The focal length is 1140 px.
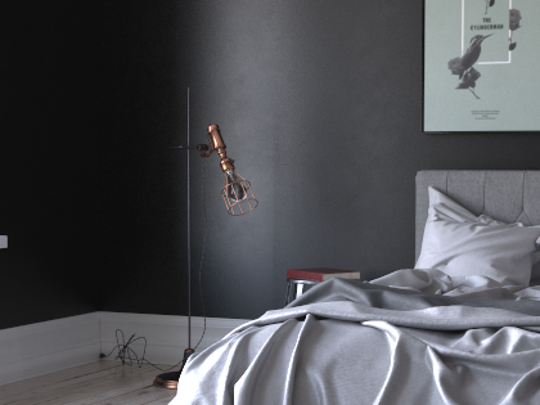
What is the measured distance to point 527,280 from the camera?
6017mm

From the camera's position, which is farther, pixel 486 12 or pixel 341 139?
pixel 341 139

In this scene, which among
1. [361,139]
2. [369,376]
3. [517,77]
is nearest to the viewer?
[369,376]

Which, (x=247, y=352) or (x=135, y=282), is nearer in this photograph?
(x=247, y=352)

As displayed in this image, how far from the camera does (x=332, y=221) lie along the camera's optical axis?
715 cm

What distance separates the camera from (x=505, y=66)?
6.59 meters

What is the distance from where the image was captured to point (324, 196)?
282 inches

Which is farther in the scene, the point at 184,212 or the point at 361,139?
the point at 184,212

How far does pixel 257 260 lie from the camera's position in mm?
7385

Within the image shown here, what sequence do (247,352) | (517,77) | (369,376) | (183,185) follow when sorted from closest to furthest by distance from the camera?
(369,376), (247,352), (517,77), (183,185)

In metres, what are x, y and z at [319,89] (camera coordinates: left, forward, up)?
(-0.31, 7.17, 0.71)

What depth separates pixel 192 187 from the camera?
299 inches

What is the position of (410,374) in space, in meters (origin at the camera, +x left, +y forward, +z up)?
(-0.51, 4.10, -0.63)

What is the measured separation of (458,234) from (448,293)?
100 centimetres

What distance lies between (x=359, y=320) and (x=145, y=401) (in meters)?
2.26

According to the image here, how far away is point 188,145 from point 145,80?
97 cm

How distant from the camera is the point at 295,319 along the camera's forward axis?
4616 mm

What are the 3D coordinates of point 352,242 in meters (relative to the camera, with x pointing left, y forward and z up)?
(-0.52, 7.09, -0.25)

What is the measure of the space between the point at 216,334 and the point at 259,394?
3282 millimetres

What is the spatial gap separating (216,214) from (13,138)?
53.1 inches

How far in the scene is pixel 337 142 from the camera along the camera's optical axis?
7125 millimetres

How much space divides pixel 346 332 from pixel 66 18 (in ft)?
12.8

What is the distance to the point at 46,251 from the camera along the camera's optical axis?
7.40 m
